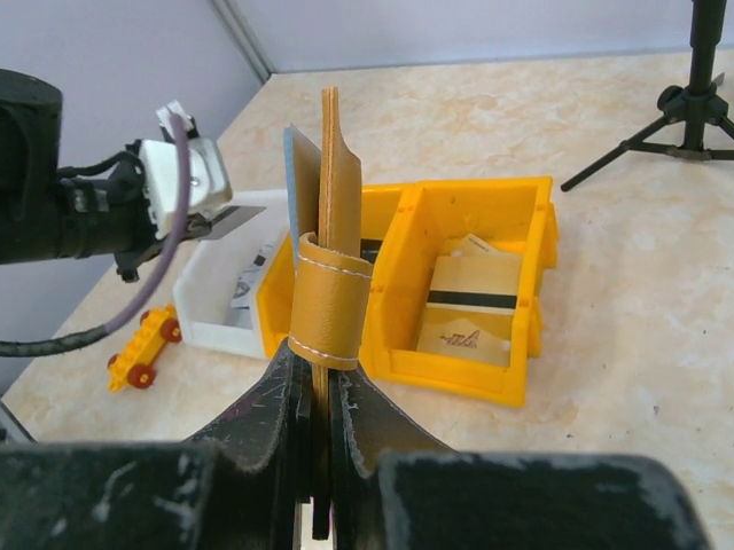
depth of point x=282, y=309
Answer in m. 0.476 m
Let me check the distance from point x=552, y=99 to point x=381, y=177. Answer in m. 0.214 m
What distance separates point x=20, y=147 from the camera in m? 0.269 m
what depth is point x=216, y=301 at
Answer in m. 0.558 m
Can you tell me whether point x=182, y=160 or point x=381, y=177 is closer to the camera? point x=182, y=160
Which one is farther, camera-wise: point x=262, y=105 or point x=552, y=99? point x=262, y=105
